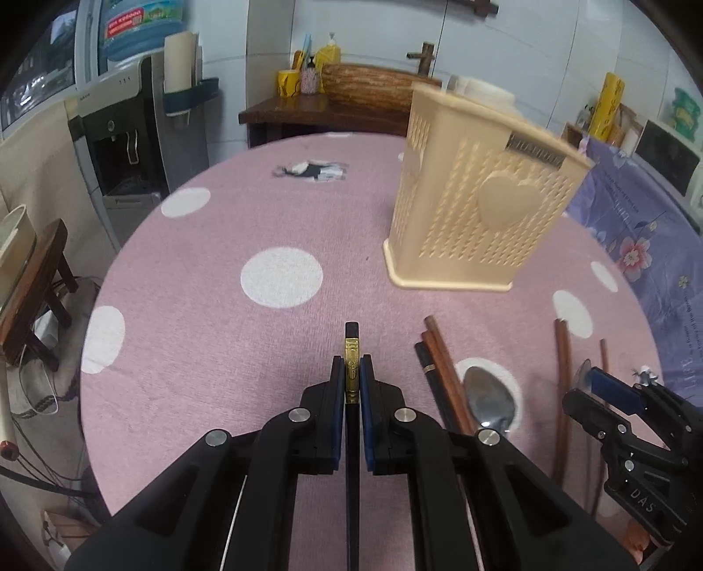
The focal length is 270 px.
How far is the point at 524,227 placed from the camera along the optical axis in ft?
0.590

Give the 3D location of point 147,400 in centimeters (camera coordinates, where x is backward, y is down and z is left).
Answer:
(-13.8, 7.4, 14.3)

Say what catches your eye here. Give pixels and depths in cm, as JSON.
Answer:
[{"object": "black chopstick", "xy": [352, 352], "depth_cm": 12.6}]

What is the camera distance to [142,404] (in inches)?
5.29

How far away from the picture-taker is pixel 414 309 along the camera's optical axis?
215mm

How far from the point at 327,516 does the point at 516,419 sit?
14.7 centimetres

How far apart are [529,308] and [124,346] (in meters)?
0.373

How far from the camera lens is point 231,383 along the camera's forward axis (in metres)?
0.159

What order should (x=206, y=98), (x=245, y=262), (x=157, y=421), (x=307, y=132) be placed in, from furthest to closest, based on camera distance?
(x=307, y=132) > (x=206, y=98) > (x=245, y=262) > (x=157, y=421)

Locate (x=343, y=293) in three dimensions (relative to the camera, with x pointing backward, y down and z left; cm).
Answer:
(-21.8, -0.1, 0.7)

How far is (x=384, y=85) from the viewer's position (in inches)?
21.73

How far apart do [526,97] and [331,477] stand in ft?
4.557

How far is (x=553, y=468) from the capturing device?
0.131 m

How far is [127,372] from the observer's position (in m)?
0.146

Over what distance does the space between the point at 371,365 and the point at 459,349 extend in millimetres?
115

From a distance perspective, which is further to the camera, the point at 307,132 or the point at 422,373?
the point at 307,132

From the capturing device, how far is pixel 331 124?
2.052 ft

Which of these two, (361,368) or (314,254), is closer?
(361,368)
